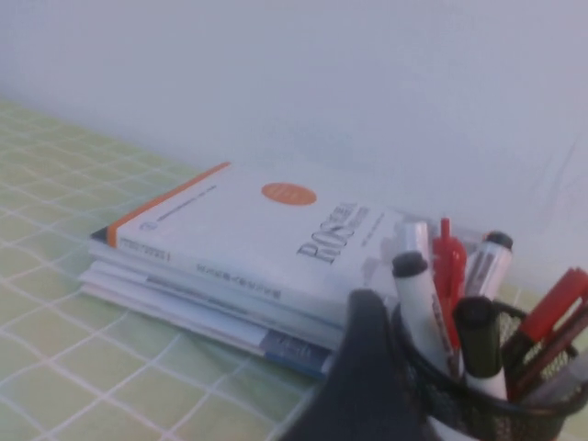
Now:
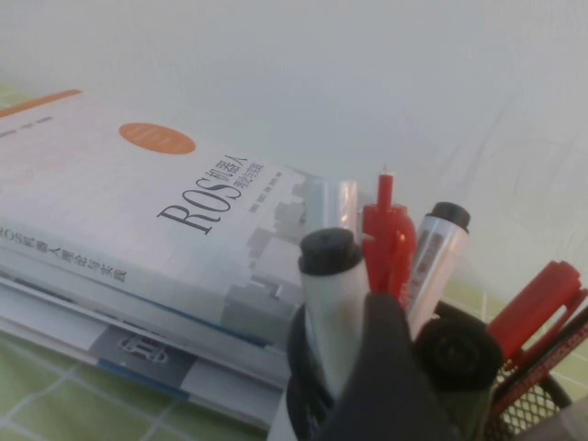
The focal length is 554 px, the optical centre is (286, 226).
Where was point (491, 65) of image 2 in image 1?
[559, 112]
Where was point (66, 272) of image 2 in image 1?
[241, 293]
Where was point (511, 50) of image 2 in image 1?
[574, 98]
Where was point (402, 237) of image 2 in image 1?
[457, 256]
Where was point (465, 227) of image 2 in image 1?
[510, 248]
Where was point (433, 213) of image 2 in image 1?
[487, 239]
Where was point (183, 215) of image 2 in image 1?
[313, 251]
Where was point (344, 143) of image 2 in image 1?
[438, 184]
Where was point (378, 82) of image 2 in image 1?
[461, 133]
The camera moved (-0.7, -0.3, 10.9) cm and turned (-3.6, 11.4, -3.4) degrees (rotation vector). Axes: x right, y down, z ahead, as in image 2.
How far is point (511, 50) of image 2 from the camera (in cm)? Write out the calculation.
Same point in image 1: (574, 98)
Lens distortion: small
Corrected for the turn = (574, 98) rotated by (3.6, -11.4, 3.4) degrees = (456, 86)
Shift in x = 456 - 511 = -55 px
Pixels from centre = 456 - 286 = 170 px
Depth = (focal length * move right - pixels from centre * move ahead) / shift = (554 * (-0.7) - 170 * 10.9) / (-55) = (-387.8 - 1853) / (-55) = -2240.8 / (-55) = 40.7 cm
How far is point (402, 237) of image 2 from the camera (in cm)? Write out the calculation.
Same point in image 1: (457, 256)
Lens distortion: small
Corrected for the turn = (457, 256) rotated by (3.6, -11.4, 3.4) degrees = (341, 227)
Shift in x = 341 - 402 = -61 px
Pixels from centre = 341 - 286 = 55 px
Depth = (focal length * move right - pixels from centre * move ahead) / shift = (554 * (-0.7) - 55 * 10.9) / (-61) = (-387.8 - 599.5) / (-61) = -987.3 / (-61) = 16.2 cm
